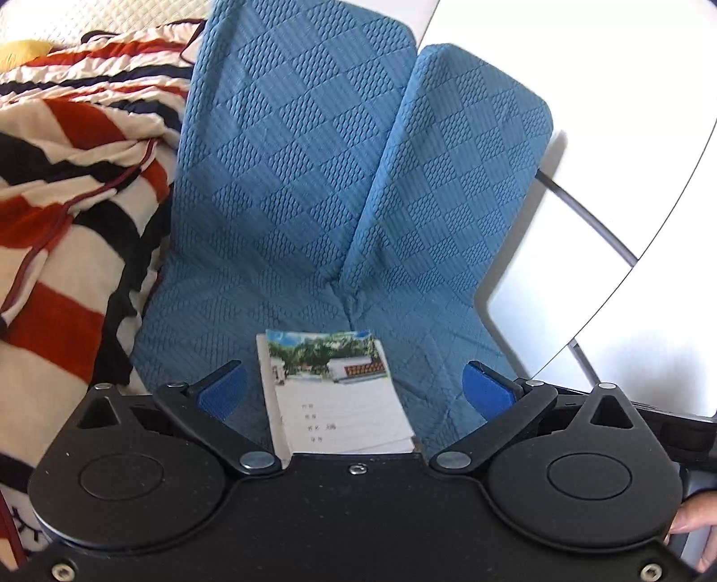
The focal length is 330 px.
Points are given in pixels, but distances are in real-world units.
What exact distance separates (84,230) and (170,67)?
820mm

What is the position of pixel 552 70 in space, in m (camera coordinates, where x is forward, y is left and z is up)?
(0.663, -0.531, 0.586)

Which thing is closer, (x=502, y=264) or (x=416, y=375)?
(x=416, y=375)

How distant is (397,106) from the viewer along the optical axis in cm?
52.0

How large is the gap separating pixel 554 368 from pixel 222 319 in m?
0.73

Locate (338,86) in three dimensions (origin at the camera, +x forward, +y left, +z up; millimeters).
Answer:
(486, 35, 327)

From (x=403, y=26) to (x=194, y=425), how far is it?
0.61 meters

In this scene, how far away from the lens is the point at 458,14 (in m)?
1.02

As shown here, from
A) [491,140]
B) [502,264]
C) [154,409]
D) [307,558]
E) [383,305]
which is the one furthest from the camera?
[502,264]

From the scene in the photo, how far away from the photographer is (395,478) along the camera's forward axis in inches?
2.22

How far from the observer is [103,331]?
299 mm

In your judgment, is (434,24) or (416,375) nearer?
(416,375)

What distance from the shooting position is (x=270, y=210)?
0.59 metres

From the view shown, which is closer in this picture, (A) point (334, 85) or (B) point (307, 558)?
(B) point (307, 558)

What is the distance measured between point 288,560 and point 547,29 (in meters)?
1.14

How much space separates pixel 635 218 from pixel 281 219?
2.379ft

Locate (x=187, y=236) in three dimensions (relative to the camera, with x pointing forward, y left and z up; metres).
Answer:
(0.572, 0.323, 0.090)

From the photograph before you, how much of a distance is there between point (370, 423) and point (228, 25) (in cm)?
64.0

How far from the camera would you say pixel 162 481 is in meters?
0.05

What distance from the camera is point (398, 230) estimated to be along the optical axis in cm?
64.8

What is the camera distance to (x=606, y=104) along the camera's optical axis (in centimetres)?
53.6

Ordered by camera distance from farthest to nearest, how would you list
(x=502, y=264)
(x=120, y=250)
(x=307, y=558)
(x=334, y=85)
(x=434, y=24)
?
(x=434, y=24) → (x=502, y=264) → (x=334, y=85) → (x=120, y=250) → (x=307, y=558)

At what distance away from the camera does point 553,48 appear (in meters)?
0.64
